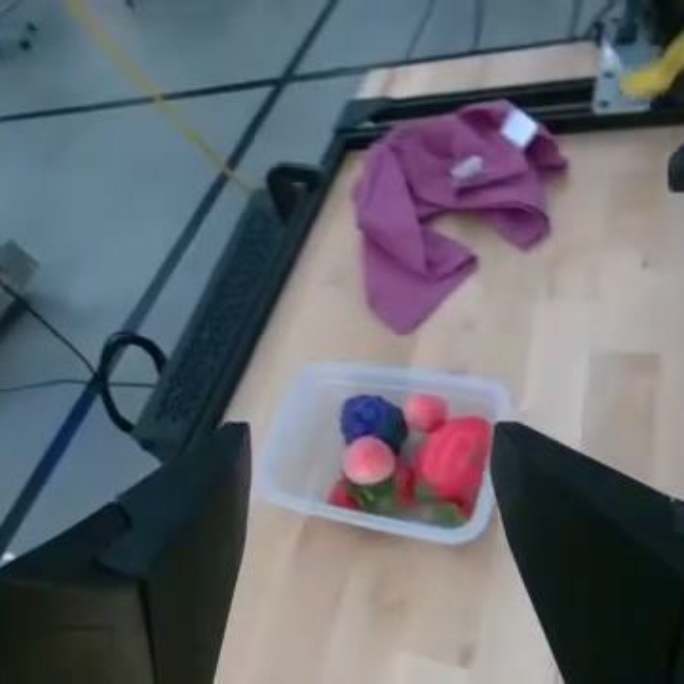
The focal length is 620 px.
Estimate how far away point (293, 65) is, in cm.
298.5
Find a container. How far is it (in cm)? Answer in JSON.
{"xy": [304, 445], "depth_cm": 49.2}
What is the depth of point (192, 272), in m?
2.191
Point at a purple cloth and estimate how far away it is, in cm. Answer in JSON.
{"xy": [443, 164], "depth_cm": 65.0}
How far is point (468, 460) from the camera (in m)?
0.415
